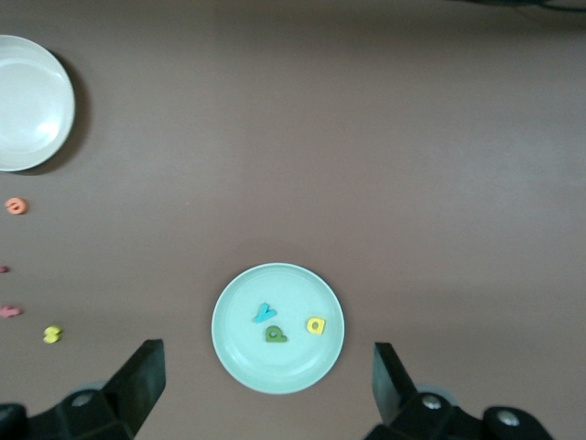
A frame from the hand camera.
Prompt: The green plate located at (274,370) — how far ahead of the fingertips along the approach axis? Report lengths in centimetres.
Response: around 36 cm

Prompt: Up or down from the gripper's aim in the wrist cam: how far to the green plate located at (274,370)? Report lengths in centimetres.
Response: 21 cm down

